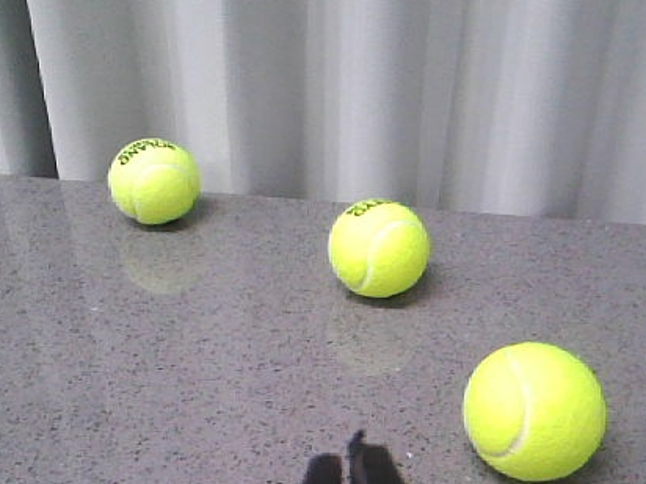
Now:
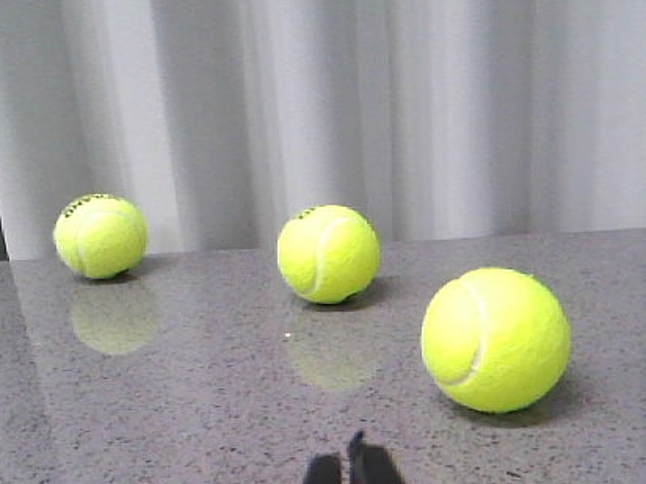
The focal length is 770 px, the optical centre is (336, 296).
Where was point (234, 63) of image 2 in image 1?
[301, 4]
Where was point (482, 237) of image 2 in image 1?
[530, 217]
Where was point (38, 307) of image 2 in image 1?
[92, 257]
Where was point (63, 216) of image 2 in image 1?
[118, 163]
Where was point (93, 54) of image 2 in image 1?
out of view
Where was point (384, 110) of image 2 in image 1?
[451, 72]
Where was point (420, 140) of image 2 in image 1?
[483, 107]
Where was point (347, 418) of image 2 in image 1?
hidden
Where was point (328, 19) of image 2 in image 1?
out of view
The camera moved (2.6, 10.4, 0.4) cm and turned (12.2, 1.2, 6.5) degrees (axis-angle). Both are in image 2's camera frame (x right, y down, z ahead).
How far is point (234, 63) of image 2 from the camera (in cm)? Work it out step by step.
Match in image 1: (301, 4)
Lens distortion: small
Corrected for the turn = (301, 4) rotated by (-12.2, -1.2, -6.5) degrees = (265, 186)
Parallax in y = 186 - 63 = 123 px
Pixels from centre = 186 - 296 = -110 px
Depth = (focal length * move down - pixels from centre * move ahead) / parallax = (770 * 10.4 - (-110) * 0.4) / 123 = (8008 - (-44)) / 123 = 8052 / 123 = 65.5 cm
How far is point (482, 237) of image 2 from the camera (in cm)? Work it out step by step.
Match in image 1: (530, 217)
Lens distortion: small
Corrected for the turn = (530, 217) rotated by (-12.2, -1.2, -6.5) degrees = (512, 361)
Parallax in y = 361 - 237 = 124 px
Pixels from centre = 361 - 296 = 65 px
Depth = (focal length * move down - pixels from centre * move ahead) / parallax = (770 * 10.4 - 65 * 0.4) / 124 = (8008 - 26) / 124 = 7982 / 124 = 64.4 cm
